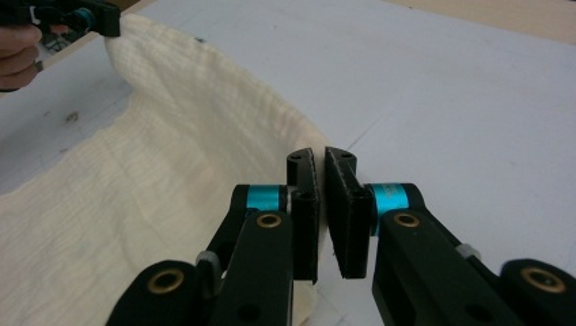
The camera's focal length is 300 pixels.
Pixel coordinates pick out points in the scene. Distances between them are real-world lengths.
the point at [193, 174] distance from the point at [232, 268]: 202mm
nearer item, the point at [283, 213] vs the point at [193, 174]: The point at [283, 213]
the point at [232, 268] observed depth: 54mm
